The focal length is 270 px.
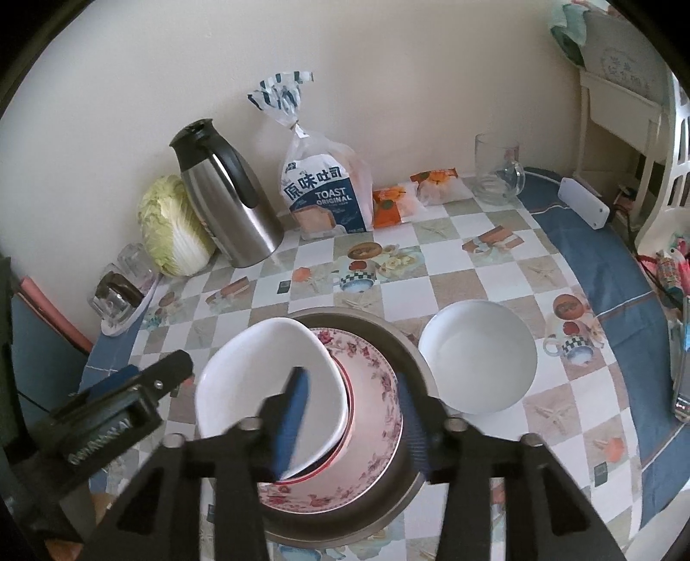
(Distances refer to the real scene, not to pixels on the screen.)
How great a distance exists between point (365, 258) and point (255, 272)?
19.5cm

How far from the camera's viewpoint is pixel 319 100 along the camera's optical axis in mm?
371

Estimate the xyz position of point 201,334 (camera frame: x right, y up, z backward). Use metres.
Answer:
(-0.246, -0.050, -0.388)

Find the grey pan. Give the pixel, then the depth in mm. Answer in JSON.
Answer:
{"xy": [414, 363], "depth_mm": 216}

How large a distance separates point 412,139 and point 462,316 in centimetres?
37.9

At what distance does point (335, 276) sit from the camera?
38.5 centimetres

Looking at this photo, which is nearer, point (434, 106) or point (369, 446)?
point (369, 446)

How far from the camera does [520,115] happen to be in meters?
0.35

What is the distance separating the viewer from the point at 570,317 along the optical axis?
0.809ft

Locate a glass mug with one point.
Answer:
(496, 171)

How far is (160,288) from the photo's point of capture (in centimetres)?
51.2

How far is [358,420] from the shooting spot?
22.6 cm

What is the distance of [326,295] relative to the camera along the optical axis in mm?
368

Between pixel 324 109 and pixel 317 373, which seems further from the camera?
pixel 324 109

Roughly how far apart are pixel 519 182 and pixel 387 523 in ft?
1.51

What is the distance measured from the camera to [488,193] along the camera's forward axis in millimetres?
401

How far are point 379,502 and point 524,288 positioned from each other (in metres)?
0.30

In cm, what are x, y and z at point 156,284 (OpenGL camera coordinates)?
(-47.0, 4.8, -51.8)

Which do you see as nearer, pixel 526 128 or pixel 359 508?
pixel 359 508
